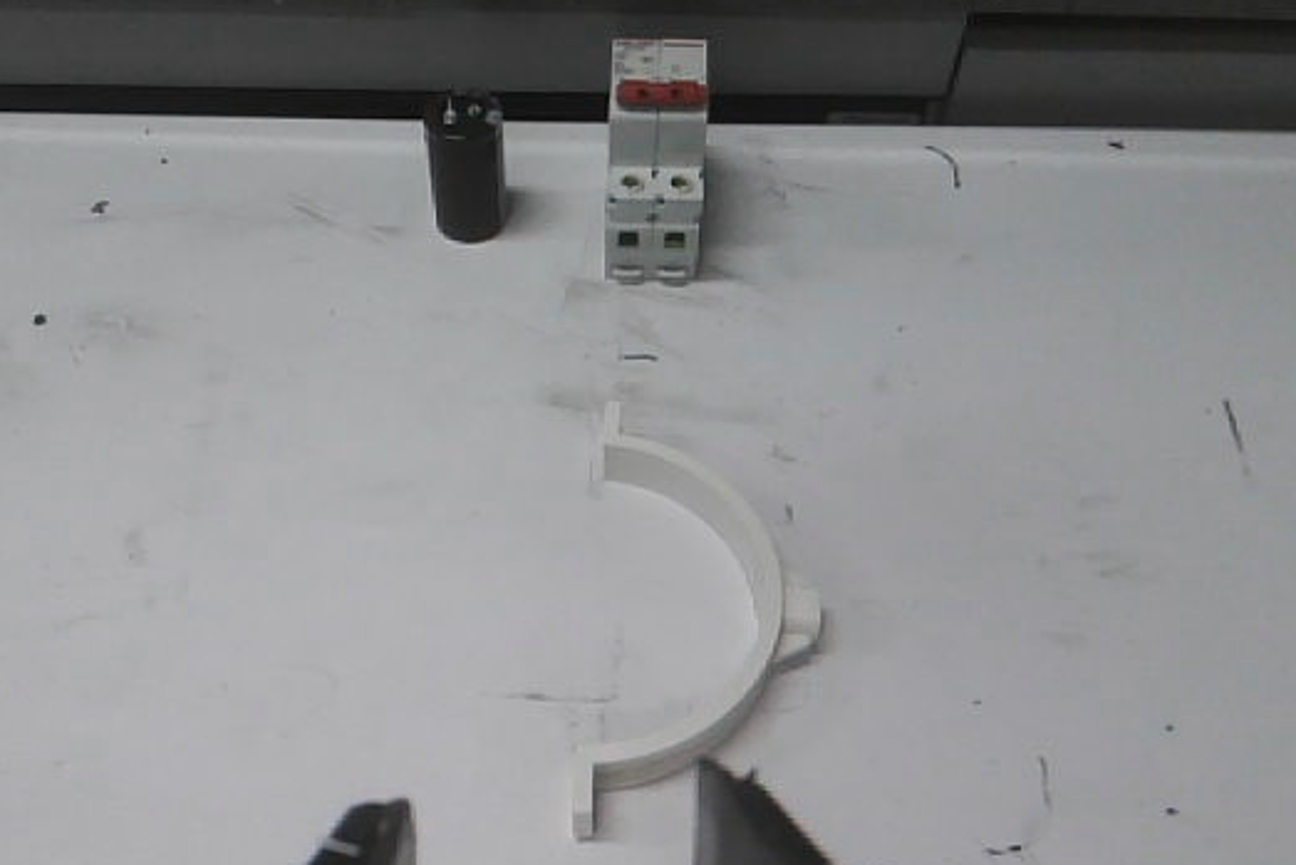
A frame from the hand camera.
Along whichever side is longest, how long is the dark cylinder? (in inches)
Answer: 2.2 inches.
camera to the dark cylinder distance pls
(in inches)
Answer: 18.0 inches.
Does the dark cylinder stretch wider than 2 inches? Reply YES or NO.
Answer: NO.
